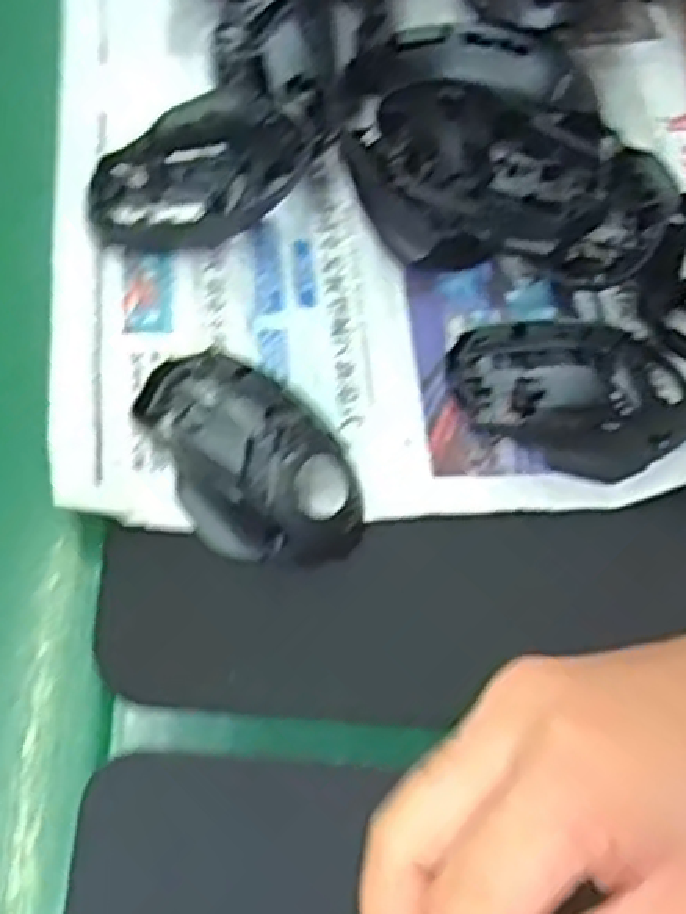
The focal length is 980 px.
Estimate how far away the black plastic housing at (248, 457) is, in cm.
43.5
